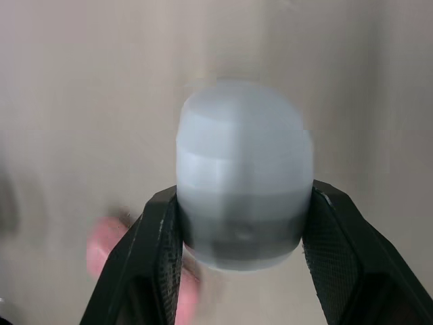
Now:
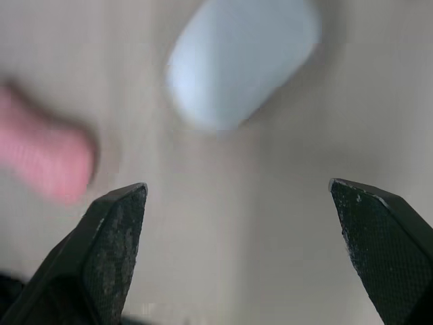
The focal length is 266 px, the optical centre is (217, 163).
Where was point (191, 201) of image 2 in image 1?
out of view
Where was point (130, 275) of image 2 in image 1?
on the gripper
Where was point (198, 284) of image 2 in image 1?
out of view
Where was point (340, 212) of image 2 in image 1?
on the gripper
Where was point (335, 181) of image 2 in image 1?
on the gripper
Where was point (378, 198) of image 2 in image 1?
on the gripper
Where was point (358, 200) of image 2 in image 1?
on the gripper
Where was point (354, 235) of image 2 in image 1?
on the gripper
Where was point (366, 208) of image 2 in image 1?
on the gripper
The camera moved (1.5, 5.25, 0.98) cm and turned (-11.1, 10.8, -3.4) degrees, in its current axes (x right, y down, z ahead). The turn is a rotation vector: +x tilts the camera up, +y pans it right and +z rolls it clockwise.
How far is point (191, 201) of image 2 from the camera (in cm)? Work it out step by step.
Same point in image 1: out of view, so can't triangulate
Estimated depth ~ 16.3 cm
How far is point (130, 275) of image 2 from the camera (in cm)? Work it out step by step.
Same point in image 1: it moves with the camera, so can't triangulate
Estimated depth ~ 7.9 cm
